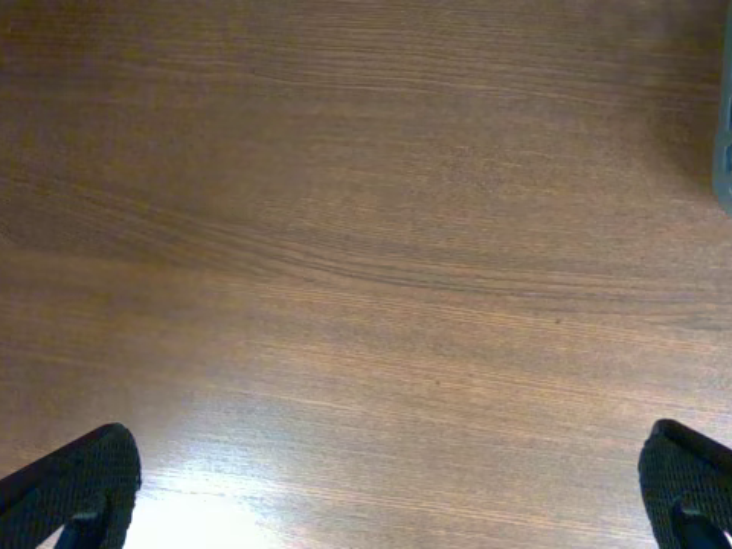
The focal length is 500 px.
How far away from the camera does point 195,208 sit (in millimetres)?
454

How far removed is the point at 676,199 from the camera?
371 mm

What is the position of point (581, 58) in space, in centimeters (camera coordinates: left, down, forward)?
(-17.6, -17.6, 39.0)

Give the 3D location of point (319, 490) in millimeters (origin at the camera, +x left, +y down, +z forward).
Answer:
(39, 182, 421)

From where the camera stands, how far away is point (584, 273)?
384mm

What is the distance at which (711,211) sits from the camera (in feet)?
1.199

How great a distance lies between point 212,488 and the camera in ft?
1.444

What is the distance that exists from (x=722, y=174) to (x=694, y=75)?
0.298 feet

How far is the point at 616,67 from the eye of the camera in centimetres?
38.4

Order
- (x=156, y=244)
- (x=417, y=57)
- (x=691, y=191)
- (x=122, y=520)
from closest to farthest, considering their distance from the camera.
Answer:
1. (x=122, y=520)
2. (x=691, y=191)
3. (x=417, y=57)
4. (x=156, y=244)

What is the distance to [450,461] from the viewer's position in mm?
399

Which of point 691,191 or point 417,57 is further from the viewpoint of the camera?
point 417,57

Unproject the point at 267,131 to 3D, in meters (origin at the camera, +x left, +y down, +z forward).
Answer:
(0.086, -0.125, 0.443)

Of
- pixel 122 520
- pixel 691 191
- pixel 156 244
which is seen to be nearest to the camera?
pixel 122 520

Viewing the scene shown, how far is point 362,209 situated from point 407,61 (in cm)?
13.2

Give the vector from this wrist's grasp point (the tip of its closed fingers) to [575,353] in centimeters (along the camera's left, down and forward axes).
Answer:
(-16.1, 2.9, 28.8)

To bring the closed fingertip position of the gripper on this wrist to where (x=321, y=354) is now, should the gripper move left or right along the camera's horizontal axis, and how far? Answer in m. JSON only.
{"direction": "left", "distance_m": 0.044}

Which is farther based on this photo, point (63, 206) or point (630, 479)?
point (63, 206)

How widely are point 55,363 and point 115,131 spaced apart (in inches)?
8.70

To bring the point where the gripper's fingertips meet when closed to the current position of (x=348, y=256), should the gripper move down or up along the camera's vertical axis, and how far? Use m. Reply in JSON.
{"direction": "up", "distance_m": 0.049}

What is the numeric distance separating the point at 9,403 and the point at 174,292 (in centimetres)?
19.5

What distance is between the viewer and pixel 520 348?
1.284 feet

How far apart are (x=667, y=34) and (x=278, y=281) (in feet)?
1.242

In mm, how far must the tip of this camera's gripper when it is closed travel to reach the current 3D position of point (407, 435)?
329

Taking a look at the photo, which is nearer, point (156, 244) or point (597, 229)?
point (597, 229)

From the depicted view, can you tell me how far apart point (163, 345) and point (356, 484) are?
8.22 inches

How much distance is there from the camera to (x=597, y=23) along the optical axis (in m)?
0.389
